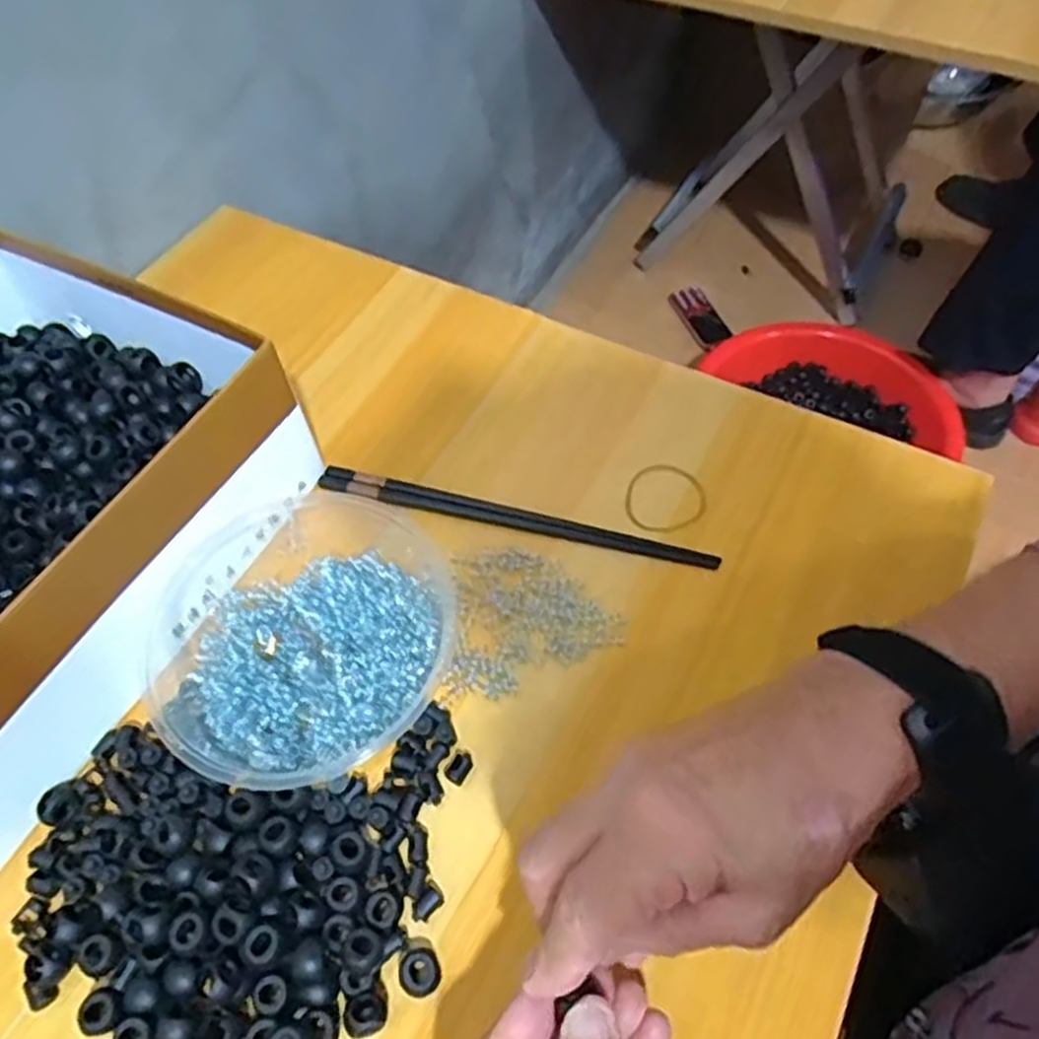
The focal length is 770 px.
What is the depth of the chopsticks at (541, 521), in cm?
44.8
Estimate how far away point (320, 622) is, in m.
0.37
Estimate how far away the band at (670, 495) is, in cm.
45.6
